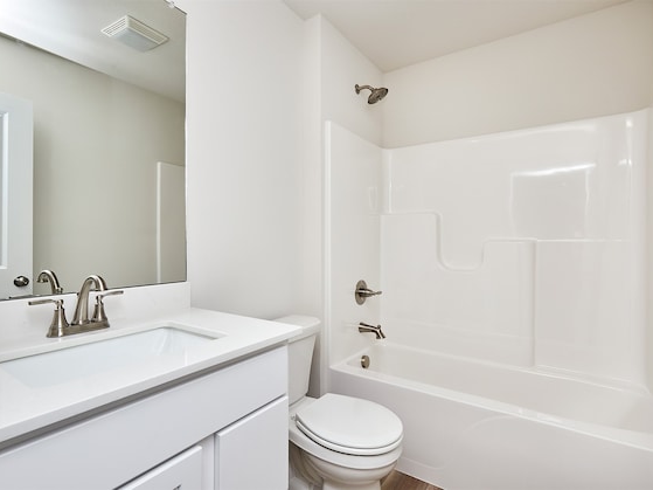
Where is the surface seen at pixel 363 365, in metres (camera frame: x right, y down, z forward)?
(0.23, 0.74, 2.07)

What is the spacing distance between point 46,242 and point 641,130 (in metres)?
2.56

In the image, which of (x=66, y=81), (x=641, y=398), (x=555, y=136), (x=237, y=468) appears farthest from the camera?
(x=555, y=136)

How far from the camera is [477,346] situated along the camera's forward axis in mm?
2048

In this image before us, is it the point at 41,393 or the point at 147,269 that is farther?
the point at 147,269

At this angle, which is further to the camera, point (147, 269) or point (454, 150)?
point (454, 150)

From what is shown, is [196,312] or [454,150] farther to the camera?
[454,150]

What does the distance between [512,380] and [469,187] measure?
3.81 ft

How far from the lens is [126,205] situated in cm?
121

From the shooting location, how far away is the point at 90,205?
1.11 metres

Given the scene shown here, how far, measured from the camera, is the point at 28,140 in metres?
0.99

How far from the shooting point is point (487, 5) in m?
1.82

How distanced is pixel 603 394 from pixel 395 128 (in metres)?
2.04

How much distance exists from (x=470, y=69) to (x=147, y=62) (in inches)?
76.9

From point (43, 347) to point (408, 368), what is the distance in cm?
191

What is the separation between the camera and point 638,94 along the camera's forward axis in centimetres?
178

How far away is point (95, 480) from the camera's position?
0.61 meters

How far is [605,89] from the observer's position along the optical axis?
6.10 feet

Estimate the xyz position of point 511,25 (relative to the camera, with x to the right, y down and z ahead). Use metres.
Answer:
(1.10, -1.30, 1.99)

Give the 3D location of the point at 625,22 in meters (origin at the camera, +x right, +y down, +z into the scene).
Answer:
(1.61, -1.19, 1.79)

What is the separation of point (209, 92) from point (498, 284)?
1.84m

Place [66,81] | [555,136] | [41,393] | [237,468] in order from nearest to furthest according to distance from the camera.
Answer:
[41,393] < [237,468] < [66,81] < [555,136]

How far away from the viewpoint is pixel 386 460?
120cm
